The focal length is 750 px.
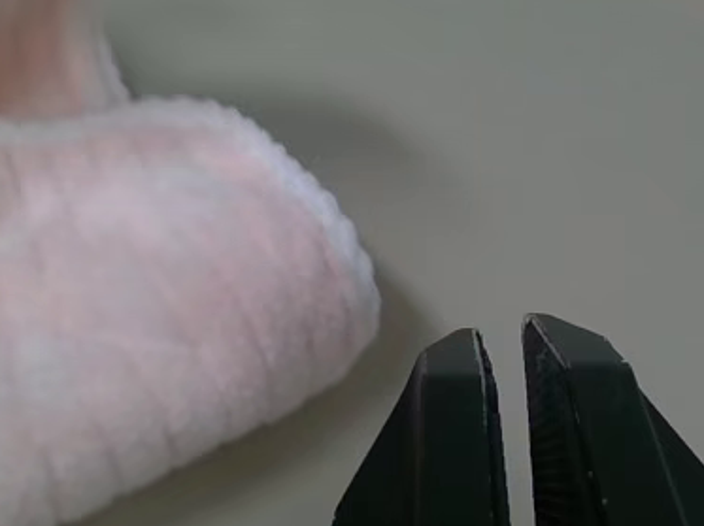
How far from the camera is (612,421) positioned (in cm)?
6.8

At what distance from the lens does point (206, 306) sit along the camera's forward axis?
0.147m

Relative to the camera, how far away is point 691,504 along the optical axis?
61 millimetres

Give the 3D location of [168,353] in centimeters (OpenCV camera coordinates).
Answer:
(-3.3, 1.7, 14.2)

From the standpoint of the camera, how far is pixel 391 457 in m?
0.072

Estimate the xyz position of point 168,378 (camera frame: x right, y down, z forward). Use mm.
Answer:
(-33, 21, 141)

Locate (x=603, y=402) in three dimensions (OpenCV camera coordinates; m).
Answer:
(0.024, 0.014, 0.070)

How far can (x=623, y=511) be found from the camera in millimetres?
60

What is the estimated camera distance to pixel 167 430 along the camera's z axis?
142 mm

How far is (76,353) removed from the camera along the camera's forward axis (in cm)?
13.7

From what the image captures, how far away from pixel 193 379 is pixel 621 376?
3.58 inches

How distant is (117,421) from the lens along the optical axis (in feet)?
0.450

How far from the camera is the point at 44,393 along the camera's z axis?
134 millimetres
